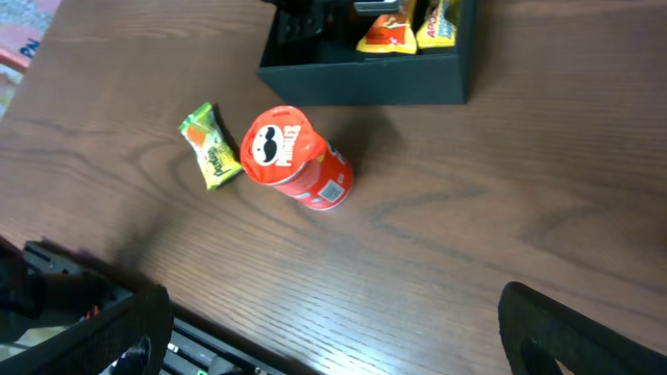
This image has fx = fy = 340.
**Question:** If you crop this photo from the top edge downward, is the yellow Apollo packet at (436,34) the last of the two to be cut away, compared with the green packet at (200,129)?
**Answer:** no

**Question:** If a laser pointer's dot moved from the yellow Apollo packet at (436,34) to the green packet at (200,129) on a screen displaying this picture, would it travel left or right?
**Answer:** left

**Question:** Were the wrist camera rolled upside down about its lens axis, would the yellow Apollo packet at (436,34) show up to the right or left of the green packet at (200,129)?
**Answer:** left

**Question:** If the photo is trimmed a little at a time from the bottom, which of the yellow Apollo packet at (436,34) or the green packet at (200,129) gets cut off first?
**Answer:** the green packet

